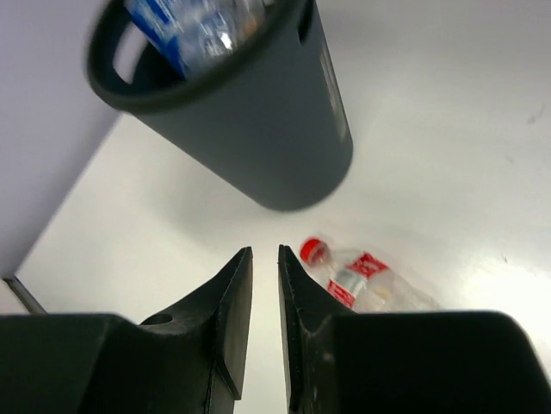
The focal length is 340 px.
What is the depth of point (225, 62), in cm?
20.3
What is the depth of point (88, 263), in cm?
54.1
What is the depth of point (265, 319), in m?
0.387
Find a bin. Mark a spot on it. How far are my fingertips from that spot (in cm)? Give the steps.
Where the fingertips would meet: at (265, 253), depth ≈ 14.9 cm
Bin: at (261, 118), depth ≈ 25.5 cm
Ahead = object depth − fingertip depth = 25.5 − 14.9 = 10.6 cm
Right of the fingertips ≈ -0.7 cm
Down from the fingertips ≈ -8.7 cm
Straight-line distance = √(ahead² + right² + down²) = √(10.6² + (-0.7)² + (-8.7)²) = 13.7 cm
